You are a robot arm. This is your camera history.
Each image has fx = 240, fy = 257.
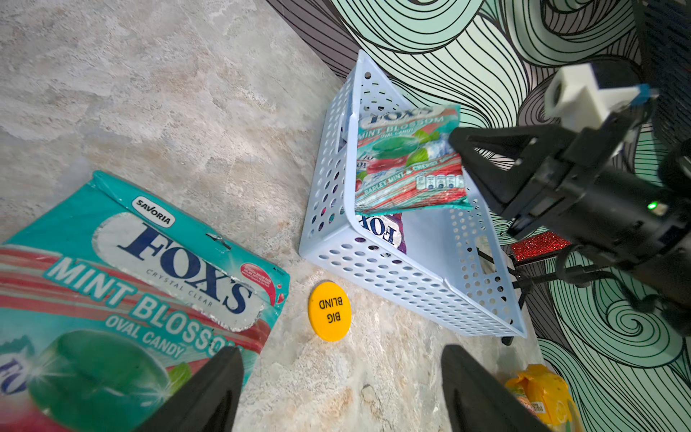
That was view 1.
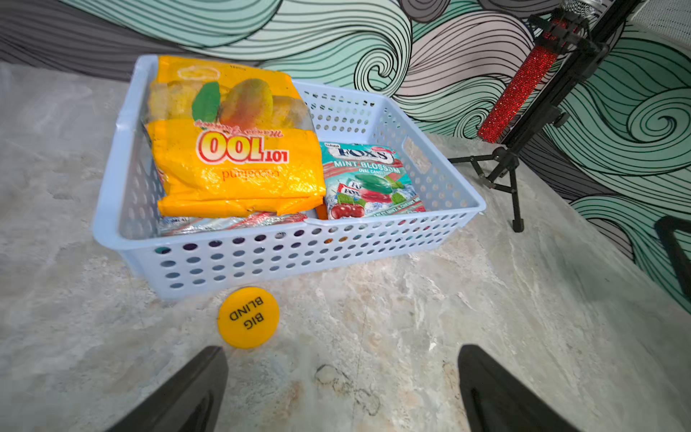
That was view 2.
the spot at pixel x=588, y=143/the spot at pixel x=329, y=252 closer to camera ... The spot at pixel x=329, y=252
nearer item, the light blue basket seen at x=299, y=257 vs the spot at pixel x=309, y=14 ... The light blue basket seen at x=299, y=257
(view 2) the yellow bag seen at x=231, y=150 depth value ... 0.195 m
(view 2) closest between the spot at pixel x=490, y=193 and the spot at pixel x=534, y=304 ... The spot at pixel x=534, y=304
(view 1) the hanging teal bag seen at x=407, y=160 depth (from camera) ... 0.243 m
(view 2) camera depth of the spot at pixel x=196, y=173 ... 0.183 m
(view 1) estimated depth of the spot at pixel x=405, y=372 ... 0.268 m
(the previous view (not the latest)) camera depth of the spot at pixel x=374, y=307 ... 0.272 m
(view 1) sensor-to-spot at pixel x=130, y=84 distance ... 0.182 m
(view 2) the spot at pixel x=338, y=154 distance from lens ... 0.329 m
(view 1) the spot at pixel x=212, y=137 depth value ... 0.213 m
